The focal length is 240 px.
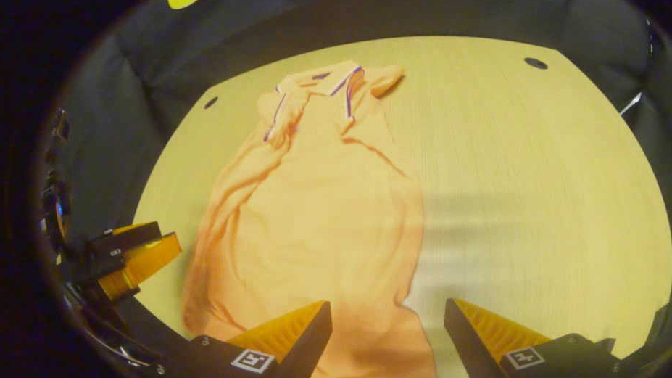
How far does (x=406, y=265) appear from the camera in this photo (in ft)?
0.625

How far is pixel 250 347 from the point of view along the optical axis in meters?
0.078

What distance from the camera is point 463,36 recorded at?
40.7 centimetres

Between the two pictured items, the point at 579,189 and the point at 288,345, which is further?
the point at 579,189

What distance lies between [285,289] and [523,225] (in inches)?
9.77

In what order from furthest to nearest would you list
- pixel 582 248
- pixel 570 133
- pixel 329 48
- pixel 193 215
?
pixel 329 48, pixel 193 215, pixel 570 133, pixel 582 248

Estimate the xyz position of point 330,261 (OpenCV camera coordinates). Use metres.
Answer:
(-0.007, 0.078, 0.214)

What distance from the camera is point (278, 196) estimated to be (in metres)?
0.276

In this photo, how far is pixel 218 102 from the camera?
580 mm

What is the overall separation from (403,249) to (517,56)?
51.8 centimetres

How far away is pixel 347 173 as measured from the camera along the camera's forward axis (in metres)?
0.266

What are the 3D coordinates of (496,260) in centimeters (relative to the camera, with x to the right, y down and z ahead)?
(14.1, 7.3, 16.4)

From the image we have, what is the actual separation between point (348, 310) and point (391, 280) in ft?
0.170

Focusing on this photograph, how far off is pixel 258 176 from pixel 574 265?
0.387 metres

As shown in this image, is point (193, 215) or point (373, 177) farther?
point (193, 215)

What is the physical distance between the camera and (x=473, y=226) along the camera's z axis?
0.188 m

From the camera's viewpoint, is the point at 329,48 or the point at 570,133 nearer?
the point at 570,133

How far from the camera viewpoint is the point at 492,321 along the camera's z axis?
8.3 cm

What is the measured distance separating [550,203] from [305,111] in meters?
0.383

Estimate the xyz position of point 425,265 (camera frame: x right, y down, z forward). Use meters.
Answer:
(0.079, 0.079, 0.188)

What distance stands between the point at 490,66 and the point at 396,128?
269 mm

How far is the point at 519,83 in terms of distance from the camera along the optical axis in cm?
26.6

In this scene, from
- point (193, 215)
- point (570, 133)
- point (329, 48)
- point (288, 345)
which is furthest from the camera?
point (329, 48)
